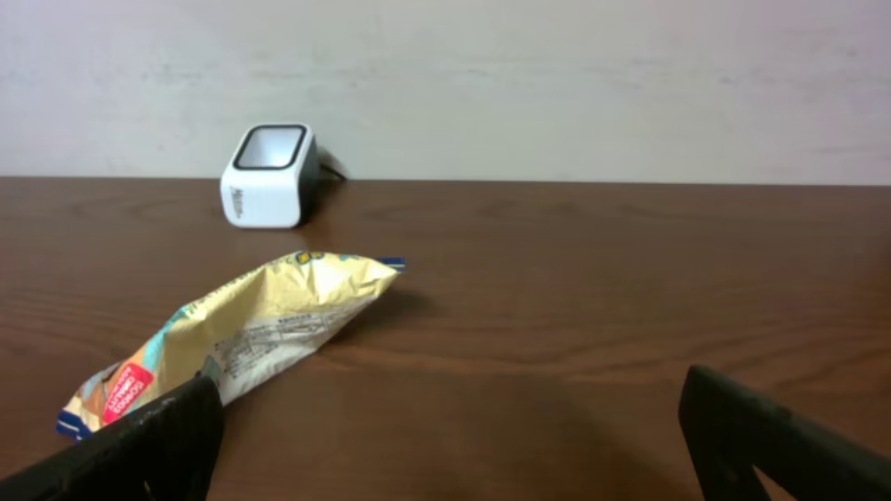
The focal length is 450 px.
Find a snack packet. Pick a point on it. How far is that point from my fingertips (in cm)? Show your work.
Where the fingertips would meet: pixel (440, 414), depth ≈ 9.5 cm
Snack packet: pixel (240, 334), depth ≈ 28.0 cm
Forward = object depth - fingertip depth = 28.0 - 9.5 = 18.5 cm
Right of the fingertips ≈ -12.5 cm
Down from the fingertips ≈ 1.9 cm
Straight-line distance = √(forward² + right² + down²) = √(18.5² + (-12.5)² + 1.9²) = 22.4 cm
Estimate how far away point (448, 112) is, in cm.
57.0
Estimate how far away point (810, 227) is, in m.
0.478
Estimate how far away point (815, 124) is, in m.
0.542
